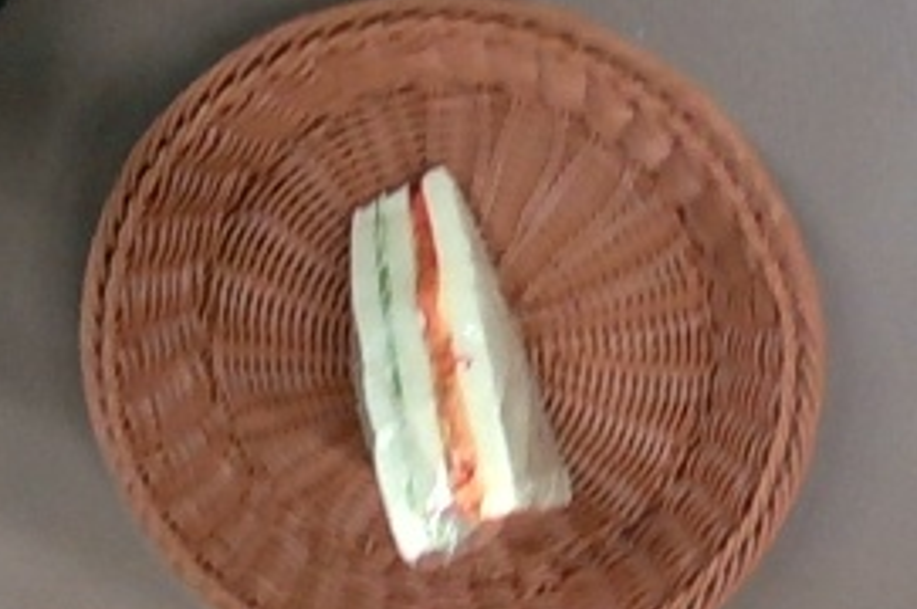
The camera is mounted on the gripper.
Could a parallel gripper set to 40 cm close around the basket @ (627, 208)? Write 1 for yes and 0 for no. 1
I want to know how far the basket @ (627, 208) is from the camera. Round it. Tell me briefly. I'd estimate 53 cm.
